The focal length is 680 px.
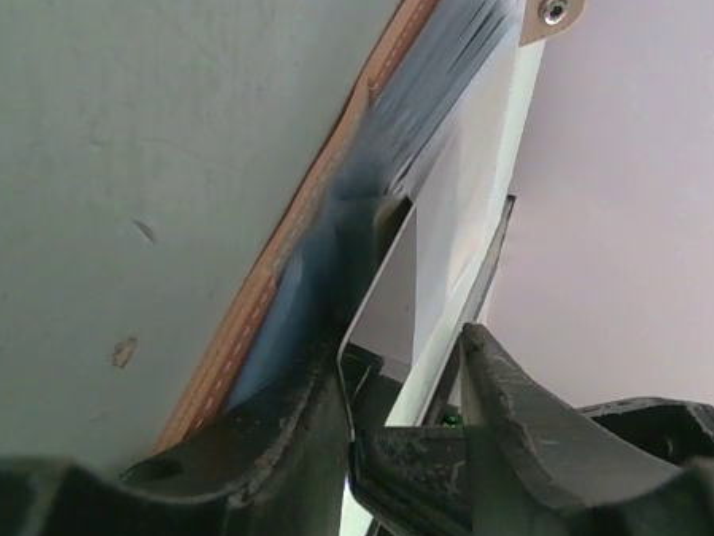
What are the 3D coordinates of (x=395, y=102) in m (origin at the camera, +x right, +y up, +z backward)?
(0.007, 0.031, -0.128)

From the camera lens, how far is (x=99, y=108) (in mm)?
63

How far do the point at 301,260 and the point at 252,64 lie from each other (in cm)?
4.0

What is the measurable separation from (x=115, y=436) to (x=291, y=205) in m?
0.046

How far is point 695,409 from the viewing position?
0.160 meters

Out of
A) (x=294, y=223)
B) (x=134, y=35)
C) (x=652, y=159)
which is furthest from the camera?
(x=652, y=159)

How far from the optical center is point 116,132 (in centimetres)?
6.6

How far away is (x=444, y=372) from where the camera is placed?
1.623ft

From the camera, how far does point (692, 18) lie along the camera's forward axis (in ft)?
1.803

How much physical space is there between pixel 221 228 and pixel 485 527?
5.5 cm

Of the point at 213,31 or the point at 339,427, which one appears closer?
the point at 213,31

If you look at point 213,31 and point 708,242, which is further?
point 708,242

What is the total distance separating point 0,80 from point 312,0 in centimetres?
5.6

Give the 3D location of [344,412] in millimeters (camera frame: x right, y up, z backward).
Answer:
(-2, -27, -127)

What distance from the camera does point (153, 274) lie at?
3.16 inches

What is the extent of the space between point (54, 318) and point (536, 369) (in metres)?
0.772

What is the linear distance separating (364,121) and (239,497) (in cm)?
8.4

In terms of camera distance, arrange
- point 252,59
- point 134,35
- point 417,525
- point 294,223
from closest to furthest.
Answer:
point 134,35 → point 252,59 → point 294,223 → point 417,525

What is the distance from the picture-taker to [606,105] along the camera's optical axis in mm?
613

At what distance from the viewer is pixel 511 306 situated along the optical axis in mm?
760

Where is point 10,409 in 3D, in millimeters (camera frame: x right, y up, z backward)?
(-31, -13, -64)

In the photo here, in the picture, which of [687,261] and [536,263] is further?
[536,263]

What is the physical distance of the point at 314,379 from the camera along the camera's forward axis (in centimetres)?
10.8
